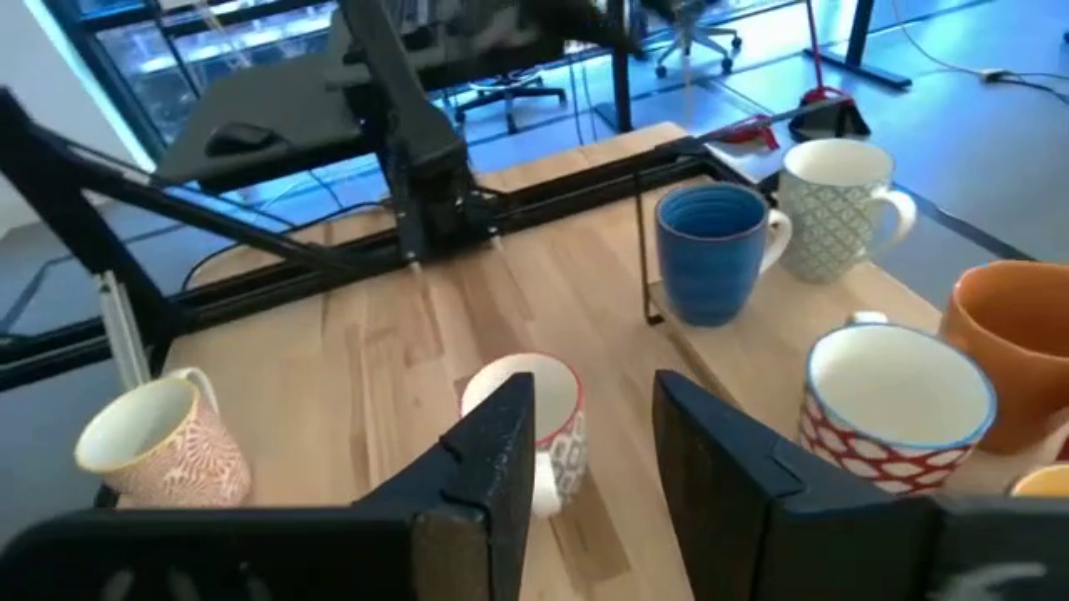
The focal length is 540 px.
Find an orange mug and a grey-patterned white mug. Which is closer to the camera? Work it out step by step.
Orange mug: at (1008, 308), depth ≈ 34.8 cm
Grey-patterned white mug: at (837, 192), depth ≈ 42.1 cm
Compare the depths: 34.8 < 42.1
Closer: orange mug
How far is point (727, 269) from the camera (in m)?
0.416
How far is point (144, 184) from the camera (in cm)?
56.0
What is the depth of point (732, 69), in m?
3.245
